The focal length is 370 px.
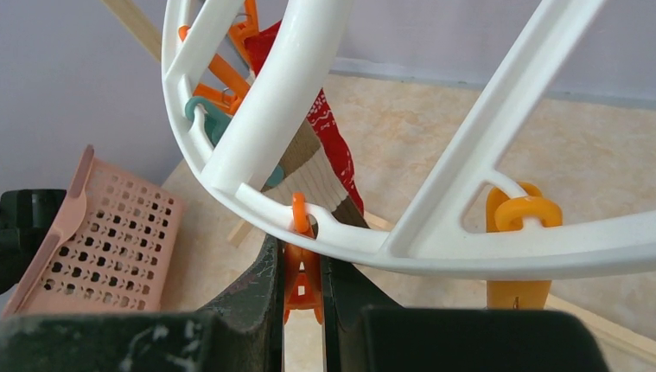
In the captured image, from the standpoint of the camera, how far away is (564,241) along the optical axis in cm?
8.3

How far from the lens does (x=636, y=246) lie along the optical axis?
7.5 cm

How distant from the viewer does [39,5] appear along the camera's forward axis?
23.76 inches

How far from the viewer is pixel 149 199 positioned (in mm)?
615

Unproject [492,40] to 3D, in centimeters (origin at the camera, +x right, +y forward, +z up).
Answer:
(25.7, 58.7, 22.8)

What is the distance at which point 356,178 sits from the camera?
0.626 metres

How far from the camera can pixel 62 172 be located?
0.687 metres

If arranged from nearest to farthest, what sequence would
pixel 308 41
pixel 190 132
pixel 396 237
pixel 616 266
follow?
1. pixel 616 266
2. pixel 396 237
3. pixel 308 41
4. pixel 190 132

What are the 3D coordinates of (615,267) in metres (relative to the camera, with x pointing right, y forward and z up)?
(0.059, 0.077, -0.017)

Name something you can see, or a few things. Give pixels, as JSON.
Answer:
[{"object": "orange clip", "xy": [302, 277]}]

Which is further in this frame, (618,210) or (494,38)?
(494,38)

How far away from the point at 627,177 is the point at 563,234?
0.506 metres

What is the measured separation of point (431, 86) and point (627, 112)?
0.949ft

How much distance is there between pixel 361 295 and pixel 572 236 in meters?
0.048

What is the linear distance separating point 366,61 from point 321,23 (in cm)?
67.6

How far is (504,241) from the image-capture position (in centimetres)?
9.0

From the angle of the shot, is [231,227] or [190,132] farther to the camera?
[231,227]

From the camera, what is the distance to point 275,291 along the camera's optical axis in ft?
0.297
